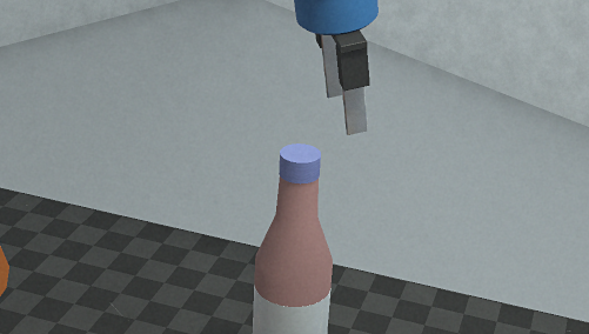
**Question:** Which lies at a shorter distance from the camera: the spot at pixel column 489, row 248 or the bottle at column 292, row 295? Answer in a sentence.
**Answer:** The bottle at column 292, row 295 is closer to the camera.

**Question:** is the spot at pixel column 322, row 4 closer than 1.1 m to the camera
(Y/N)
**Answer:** Y

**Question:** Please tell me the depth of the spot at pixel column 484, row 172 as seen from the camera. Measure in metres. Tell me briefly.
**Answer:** Somewhere near 2.86 m.

